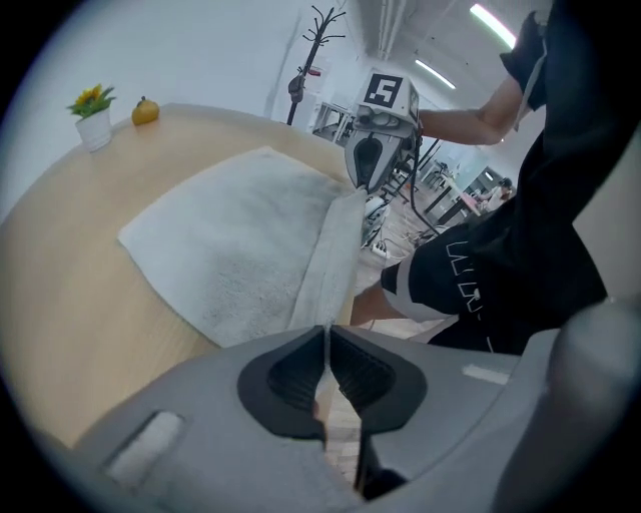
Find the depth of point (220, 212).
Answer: 0.149 meters
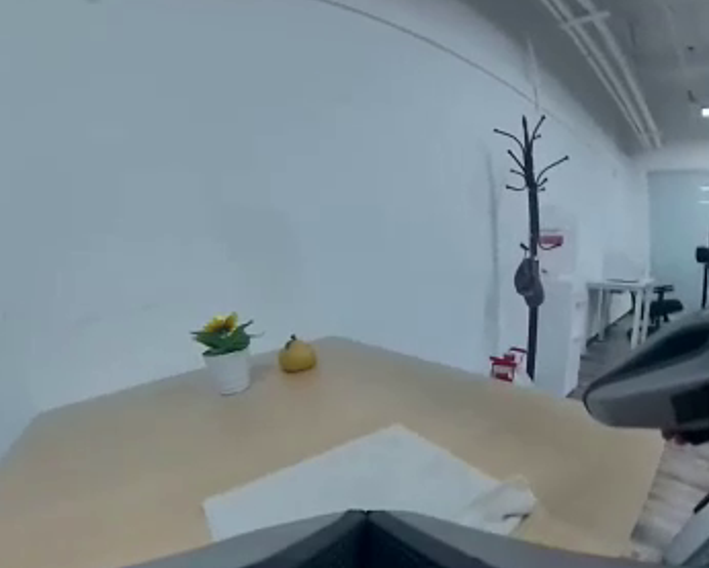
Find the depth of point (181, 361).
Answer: 0.862 meters
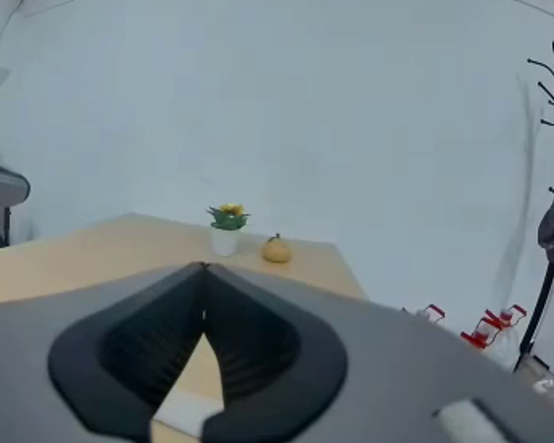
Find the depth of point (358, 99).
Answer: 1.026 meters
